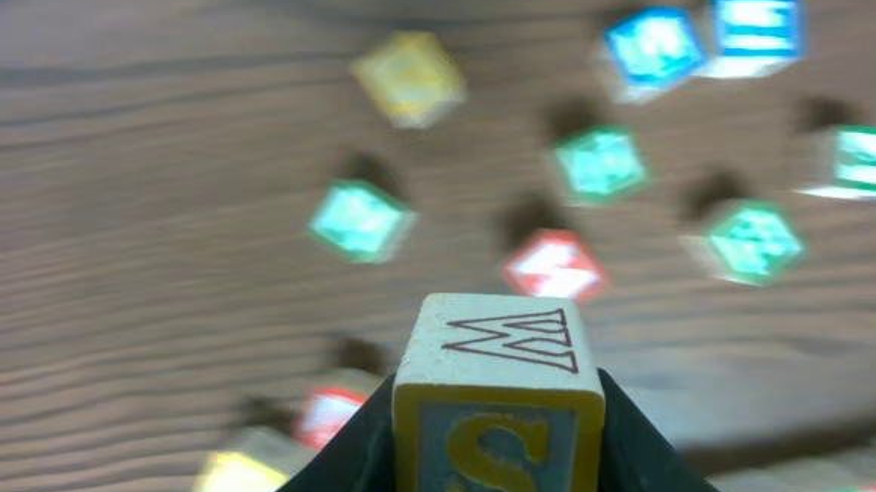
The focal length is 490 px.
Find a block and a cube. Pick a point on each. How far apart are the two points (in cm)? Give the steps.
Block: pixel (499, 394), depth: about 6.9 cm
Cube: pixel (408, 74), depth: about 22.6 cm
Offset in the image plane: about 10.1 cm
Depth offset = 22.6 - 6.9 = 15.7 cm
Straight-line distance = sqrt(offset in the image plane^2 + depth offset^2) = sqrt(10.1^2 + 15.7^2) = 18.7 cm
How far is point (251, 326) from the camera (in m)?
0.26
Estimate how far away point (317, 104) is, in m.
0.26
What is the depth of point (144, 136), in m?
0.26
